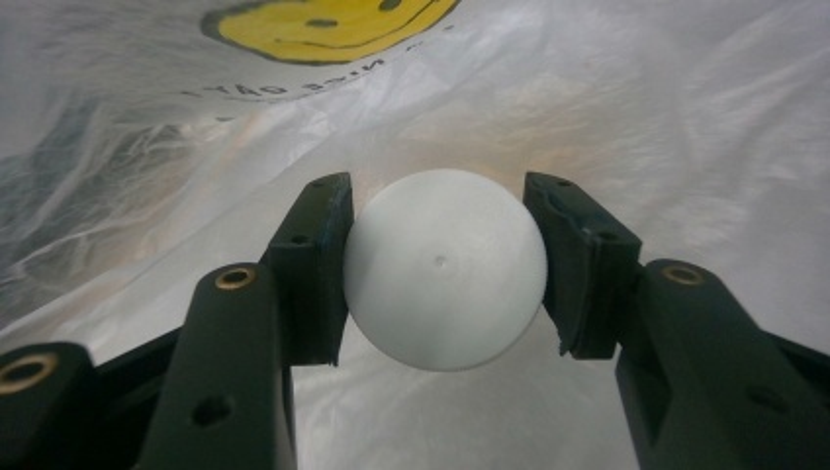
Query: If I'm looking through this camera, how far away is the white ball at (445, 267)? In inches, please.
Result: 3.6in
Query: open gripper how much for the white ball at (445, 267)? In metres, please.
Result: 0.045m
